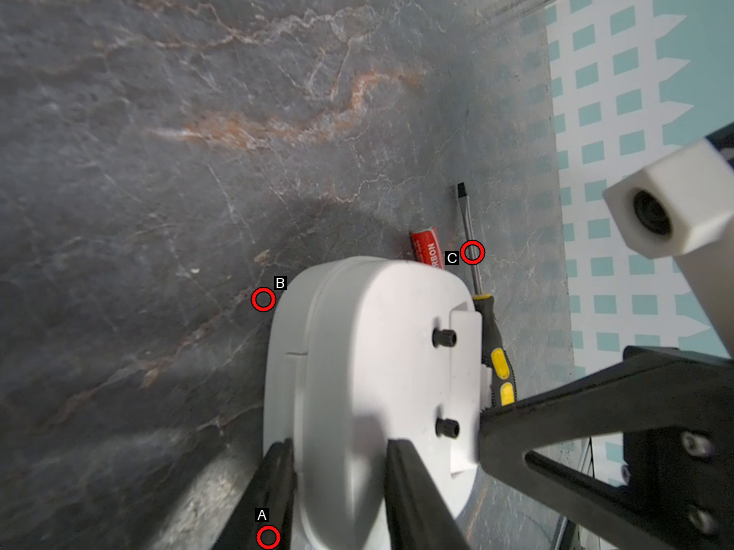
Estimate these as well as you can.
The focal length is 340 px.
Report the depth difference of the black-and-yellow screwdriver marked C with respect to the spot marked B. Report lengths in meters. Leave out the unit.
0.130

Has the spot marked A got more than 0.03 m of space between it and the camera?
Yes.

